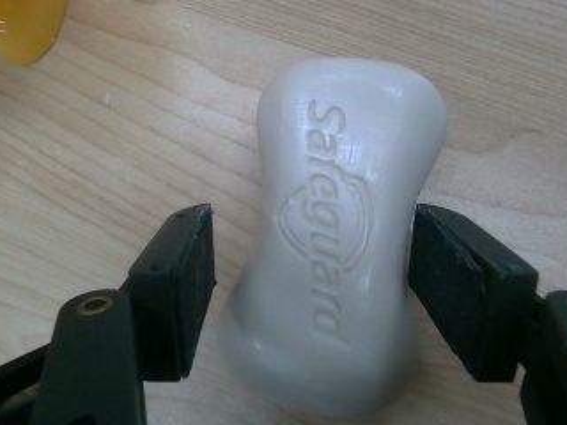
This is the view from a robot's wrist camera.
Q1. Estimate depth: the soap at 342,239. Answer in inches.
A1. 3.5 in

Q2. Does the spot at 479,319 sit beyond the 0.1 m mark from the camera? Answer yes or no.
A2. no

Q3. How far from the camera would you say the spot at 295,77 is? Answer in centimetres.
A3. 9.8 cm

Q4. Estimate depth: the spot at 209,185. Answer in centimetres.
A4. 12.8 cm

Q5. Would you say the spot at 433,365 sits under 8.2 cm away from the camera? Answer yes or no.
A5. no

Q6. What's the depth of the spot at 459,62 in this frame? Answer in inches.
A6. 4.7 in

